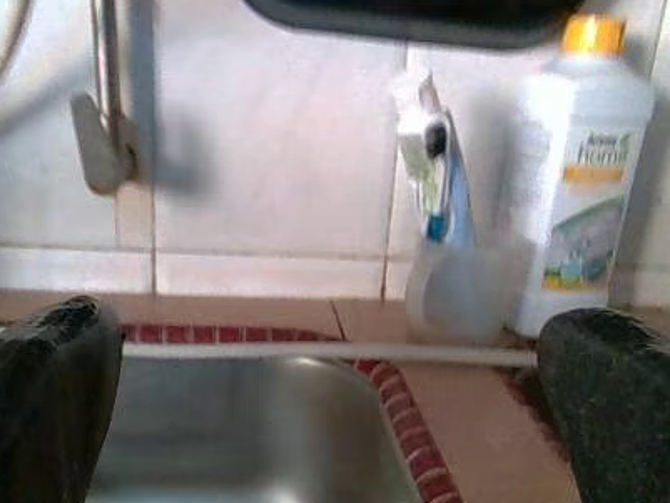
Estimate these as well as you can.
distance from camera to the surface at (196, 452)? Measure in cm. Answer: around 48.4cm
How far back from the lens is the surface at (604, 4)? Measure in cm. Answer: around 52.0cm
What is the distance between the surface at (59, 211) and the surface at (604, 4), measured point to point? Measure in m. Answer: around 0.440m
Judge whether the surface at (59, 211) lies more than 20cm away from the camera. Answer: yes
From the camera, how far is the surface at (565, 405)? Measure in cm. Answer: around 9.6cm
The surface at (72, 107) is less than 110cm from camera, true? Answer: yes
